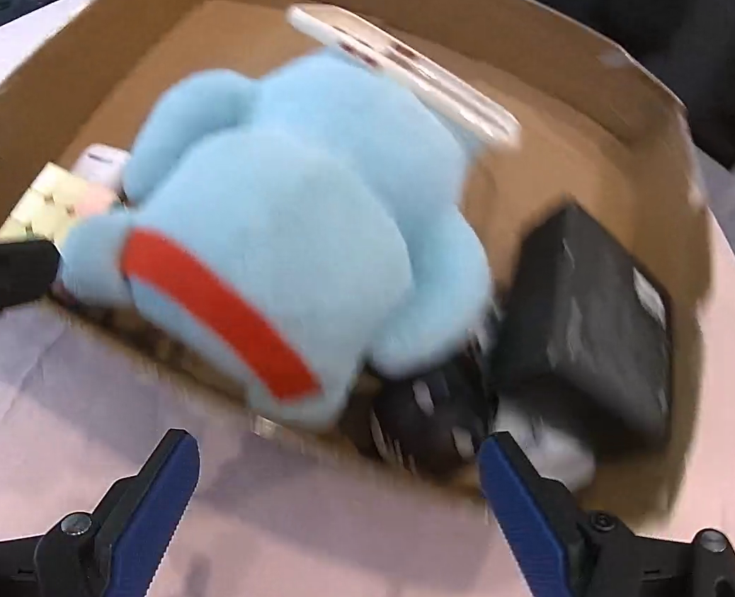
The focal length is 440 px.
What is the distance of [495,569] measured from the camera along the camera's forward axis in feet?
0.614

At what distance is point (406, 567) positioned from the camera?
7.08 inches

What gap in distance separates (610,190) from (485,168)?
0.114 m

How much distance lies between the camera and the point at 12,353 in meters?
0.185

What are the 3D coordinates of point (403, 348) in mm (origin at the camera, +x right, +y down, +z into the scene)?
(15, 20, 178)

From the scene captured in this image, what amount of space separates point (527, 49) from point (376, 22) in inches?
5.26

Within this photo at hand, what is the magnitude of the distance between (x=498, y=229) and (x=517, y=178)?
51 millimetres

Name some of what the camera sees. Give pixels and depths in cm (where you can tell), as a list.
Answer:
- pastel puzzle cube (44, 205)
- light-blue plush toy (282, 208)
- black box (587, 324): 17.1 cm

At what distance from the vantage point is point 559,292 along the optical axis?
0.176 m

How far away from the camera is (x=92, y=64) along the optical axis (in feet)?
0.830

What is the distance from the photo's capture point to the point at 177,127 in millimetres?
181

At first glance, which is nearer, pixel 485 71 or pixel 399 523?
pixel 399 523

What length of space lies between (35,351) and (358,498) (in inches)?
7.50

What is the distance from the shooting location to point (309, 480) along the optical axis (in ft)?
0.635

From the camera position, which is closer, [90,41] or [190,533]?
[190,533]

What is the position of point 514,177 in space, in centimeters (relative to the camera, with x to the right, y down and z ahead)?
(10.3, -8.4, 28.7)

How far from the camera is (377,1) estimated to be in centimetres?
32.7

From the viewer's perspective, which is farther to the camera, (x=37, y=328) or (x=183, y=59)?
(x=183, y=59)
